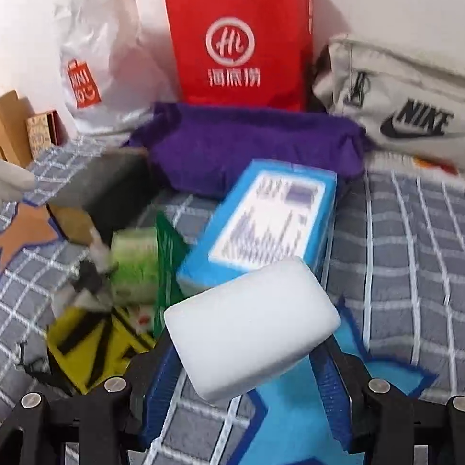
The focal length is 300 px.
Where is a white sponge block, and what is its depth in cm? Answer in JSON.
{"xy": [251, 325], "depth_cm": 8.4}
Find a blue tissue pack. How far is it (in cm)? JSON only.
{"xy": [261, 224], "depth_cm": 22.7}
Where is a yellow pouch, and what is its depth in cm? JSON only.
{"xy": [98, 349], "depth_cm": 20.3}
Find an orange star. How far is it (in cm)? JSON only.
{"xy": [21, 234], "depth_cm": 33.2}
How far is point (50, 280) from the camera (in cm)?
27.2
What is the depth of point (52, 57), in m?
0.58
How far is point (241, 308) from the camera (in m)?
0.09
